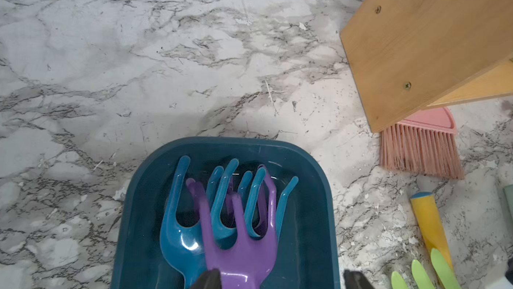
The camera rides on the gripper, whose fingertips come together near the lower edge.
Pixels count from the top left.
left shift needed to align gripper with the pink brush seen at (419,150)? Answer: no
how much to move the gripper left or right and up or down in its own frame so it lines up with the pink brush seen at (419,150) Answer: Aligning the claw with the pink brush seen at (419,150) in gripper coordinates takes 187 mm right and 69 mm down.
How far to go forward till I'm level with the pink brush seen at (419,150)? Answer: The pink brush seen at (419,150) is 228 mm ahead.
